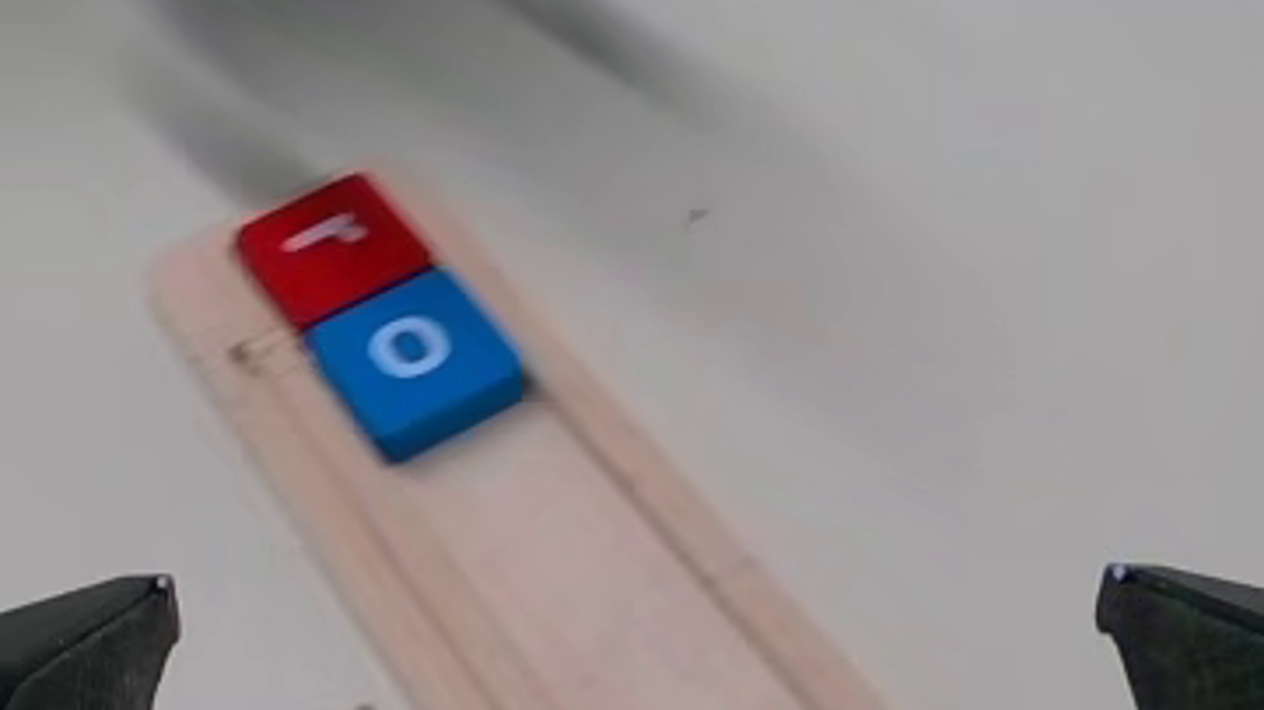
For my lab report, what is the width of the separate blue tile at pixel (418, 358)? 30mm.
